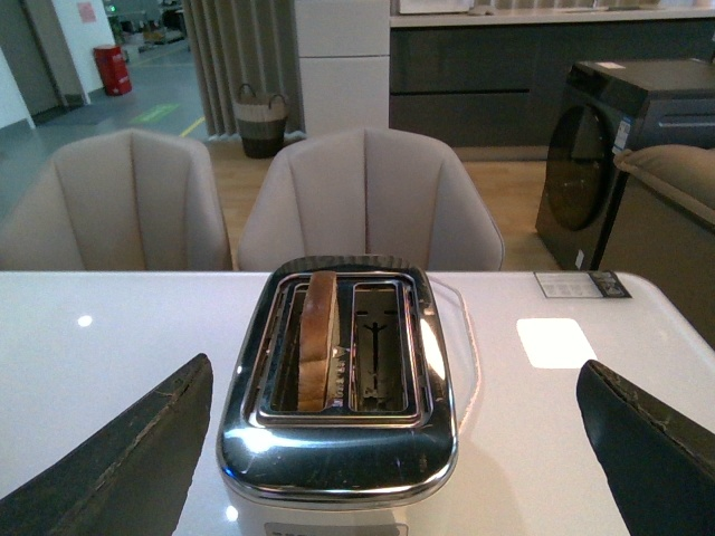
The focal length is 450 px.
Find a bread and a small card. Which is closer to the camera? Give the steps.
Bread: at (318, 336), depth ≈ 29.6 cm
Small card: at (581, 285), depth ≈ 72.2 cm
Compare the depths: 29.6 < 72.2
Closer: bread
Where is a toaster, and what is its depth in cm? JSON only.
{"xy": [336, 448], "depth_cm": 26.4}
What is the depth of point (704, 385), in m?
0.552
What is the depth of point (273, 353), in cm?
33.7
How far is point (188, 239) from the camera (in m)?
0.924
